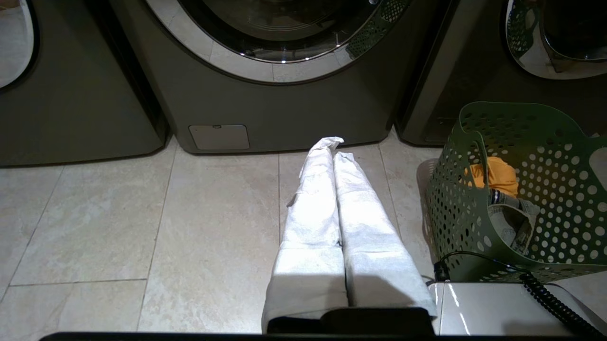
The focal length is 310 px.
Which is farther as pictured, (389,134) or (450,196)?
(389,134)

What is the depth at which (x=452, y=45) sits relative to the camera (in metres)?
0.728

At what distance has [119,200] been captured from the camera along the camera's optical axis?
89.7 cm

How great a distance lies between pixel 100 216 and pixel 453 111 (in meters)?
1.054

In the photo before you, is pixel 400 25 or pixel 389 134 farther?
pixel 389 134

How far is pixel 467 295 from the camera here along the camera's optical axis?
537 millimetres

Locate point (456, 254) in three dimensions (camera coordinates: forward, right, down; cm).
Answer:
(66.6, 33.0, 17.6)

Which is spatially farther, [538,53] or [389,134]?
[389,134]

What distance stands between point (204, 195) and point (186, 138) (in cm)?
17.7

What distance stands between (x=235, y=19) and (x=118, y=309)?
2.366 feet

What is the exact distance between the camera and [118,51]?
689 mm

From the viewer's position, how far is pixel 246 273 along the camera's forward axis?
0.791 m

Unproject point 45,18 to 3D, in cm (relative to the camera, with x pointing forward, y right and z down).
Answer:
(60.1, -50.3, -30.3)

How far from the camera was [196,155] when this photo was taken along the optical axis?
98.8 centimetres

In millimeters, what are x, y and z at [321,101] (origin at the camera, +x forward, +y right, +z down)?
(836, 47, -195)

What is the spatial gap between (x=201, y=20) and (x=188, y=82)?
167 mm

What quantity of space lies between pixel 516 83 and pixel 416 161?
342 millimetres

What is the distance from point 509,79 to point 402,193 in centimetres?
41.0

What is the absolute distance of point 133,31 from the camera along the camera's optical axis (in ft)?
2.036

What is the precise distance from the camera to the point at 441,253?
0.764 meters

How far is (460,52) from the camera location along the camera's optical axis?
73.6cm
